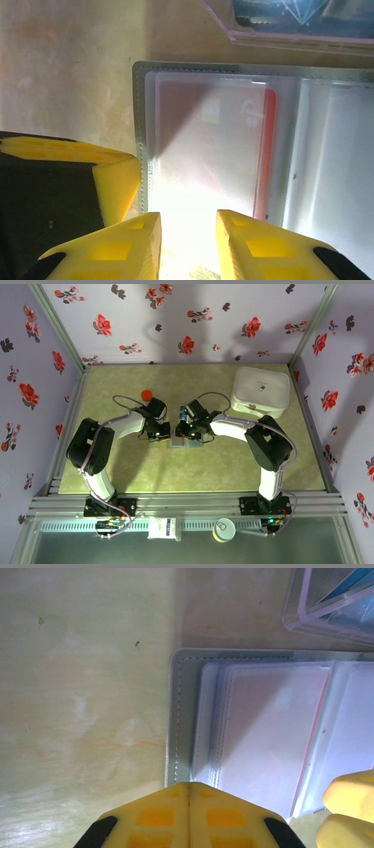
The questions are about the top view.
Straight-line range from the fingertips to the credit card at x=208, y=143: 0.039 m.
